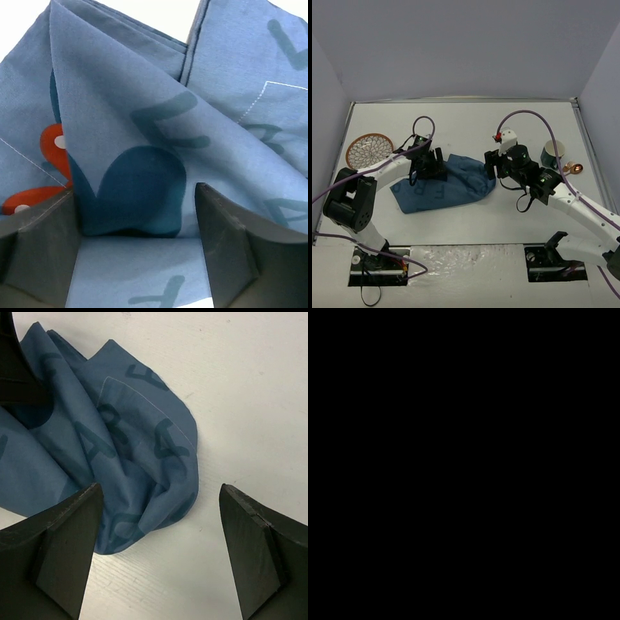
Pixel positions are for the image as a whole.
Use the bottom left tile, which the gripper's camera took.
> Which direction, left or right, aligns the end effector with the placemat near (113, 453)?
left
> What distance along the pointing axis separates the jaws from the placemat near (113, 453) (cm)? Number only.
9.8
